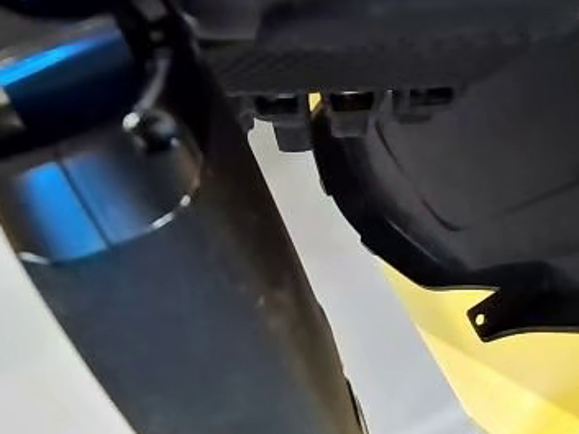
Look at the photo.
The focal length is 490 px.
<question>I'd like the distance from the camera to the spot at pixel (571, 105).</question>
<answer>140 millimetres</answer>
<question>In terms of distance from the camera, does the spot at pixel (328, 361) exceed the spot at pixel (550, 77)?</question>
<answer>no</answer>
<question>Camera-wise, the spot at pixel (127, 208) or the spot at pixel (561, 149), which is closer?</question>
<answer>the spot at pixel (127, 208)</answer>
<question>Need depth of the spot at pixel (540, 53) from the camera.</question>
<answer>140 millimetres</answer>
